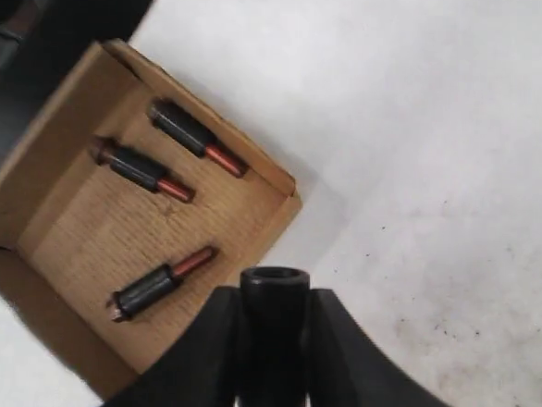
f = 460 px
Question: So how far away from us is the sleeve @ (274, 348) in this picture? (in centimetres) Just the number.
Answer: 10.3

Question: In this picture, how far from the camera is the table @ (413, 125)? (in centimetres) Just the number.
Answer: 23.5

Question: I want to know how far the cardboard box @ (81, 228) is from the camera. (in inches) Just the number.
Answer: 10.6

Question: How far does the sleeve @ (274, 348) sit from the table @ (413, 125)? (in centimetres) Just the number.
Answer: 16.7

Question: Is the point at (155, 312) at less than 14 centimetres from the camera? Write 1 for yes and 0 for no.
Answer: 0

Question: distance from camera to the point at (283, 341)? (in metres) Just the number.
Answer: 0.103

